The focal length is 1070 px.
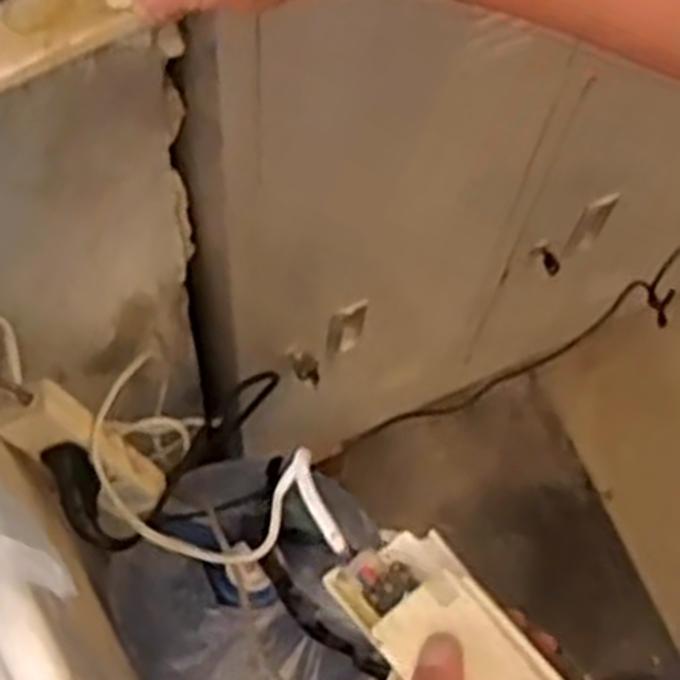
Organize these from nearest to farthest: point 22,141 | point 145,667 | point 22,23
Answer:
point 22,23 → point 22,141 → point 145,667

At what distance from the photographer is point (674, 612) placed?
1.434 metres

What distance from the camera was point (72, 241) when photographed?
810 millimetres

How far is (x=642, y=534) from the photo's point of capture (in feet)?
4.811

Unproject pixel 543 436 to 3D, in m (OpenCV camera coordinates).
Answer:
(0.280, 0.137, 1.499)

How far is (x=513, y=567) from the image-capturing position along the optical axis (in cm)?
142.2

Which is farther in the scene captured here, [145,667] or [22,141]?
[145,667]

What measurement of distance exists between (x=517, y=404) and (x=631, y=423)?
0.161 metres

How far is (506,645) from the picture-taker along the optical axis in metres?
0.491

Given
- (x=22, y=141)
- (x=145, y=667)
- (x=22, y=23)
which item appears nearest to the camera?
(x=22, y=23)

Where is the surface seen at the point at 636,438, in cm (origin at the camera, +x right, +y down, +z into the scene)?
(40.9, 14.0, 151.3)

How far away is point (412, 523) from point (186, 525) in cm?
49.9

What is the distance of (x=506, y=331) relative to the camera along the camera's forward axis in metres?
1.356

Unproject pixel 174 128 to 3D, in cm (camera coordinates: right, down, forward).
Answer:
(-11.6, -14.5, 76.4)

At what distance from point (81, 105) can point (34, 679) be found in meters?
0.354

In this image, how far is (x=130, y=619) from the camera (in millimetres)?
951

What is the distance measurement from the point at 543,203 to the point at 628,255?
11.4 cm

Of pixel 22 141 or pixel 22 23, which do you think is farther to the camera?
pixel 22 141

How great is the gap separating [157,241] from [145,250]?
0.041 ft

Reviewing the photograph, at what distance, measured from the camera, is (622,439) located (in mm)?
1510

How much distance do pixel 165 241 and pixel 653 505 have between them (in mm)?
878

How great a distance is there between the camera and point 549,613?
4.617ft

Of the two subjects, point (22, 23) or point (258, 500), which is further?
point (258, 500)
